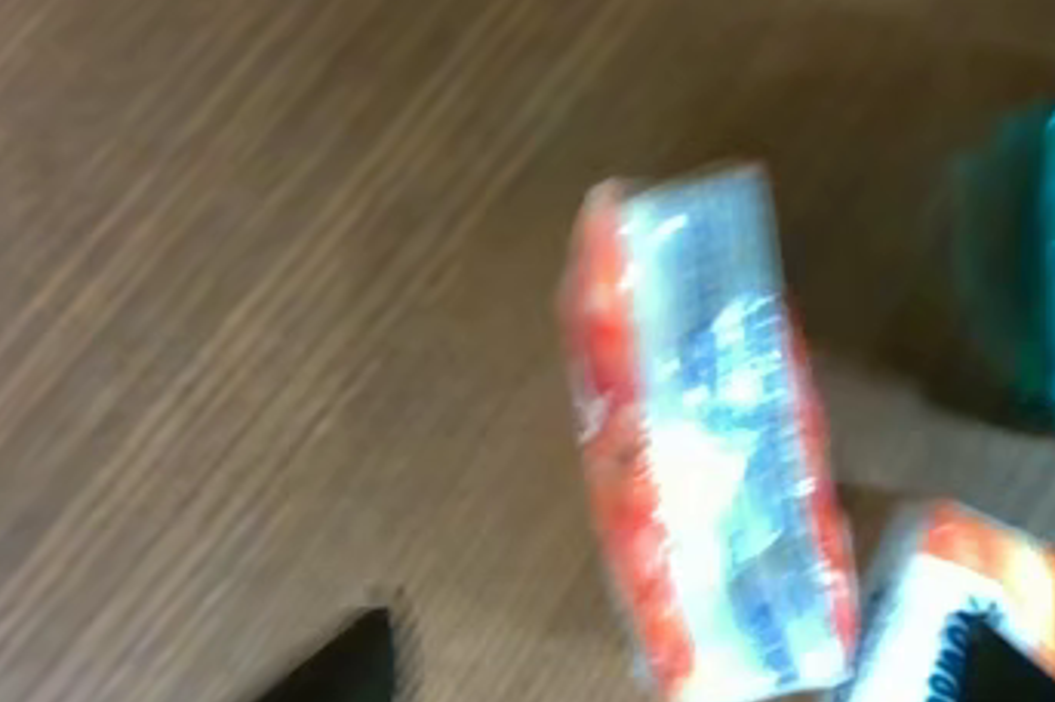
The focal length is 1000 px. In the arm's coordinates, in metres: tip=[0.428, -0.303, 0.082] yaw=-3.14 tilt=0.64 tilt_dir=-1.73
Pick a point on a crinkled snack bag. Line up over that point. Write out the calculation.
Crinkled snack bag: at (721, 528)
Where the gripper would land: (640, 613)
Error right in the image ≈ 0.011 m
Error up in the image ≈ 0.012 m
Image right, in the arm's axes = (cos(yaw), sin(yaw)) = (cos(-3.14), sin(-3.14)) = (-1.000, -0.002)
Image up, in the arm's axes = (-sin(yaw), cos(yaw)) = (0.002, -1.000)
Move = error right × image right + error up × image up = 0.011 × (-1.000, -0.002) + 0.012 × (0.002, -1.000) = (-0.011, -0.012) m
New position = tip + move = (0.428, -0.303) + (-0.011, -0.012) = (0.417, -0.315) m
Length of the move = √((-0.011)² + (-0.012)²) = 0.016 m
Already lined up (within 0.02 m)? 0.016 < 0.02, so yes
